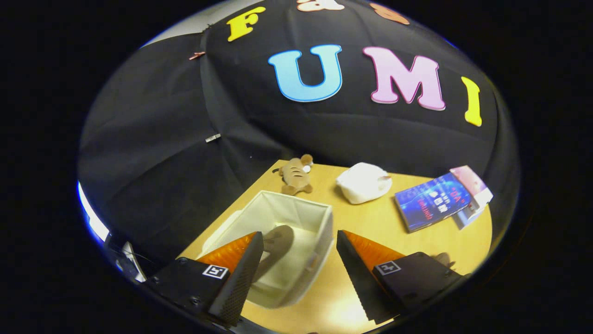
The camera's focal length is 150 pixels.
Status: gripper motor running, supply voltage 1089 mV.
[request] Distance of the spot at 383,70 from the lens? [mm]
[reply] From the look of it, the spot at 383,70 is 396 millimeters from the camera.
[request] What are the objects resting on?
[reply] They are on a light wooden tabletop.
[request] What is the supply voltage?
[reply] 1089 mV
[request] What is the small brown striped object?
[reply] It looks like a stuffed animal toy.
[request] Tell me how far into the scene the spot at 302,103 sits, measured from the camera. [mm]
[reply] In this image, the depth of the spot at 302,103 is roughly 636 millimeters.
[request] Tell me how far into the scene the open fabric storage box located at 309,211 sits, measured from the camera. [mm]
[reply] The range from the camera to the open fabric storage box located at 309,211 is 344 millimeters.
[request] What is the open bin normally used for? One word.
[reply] Storage
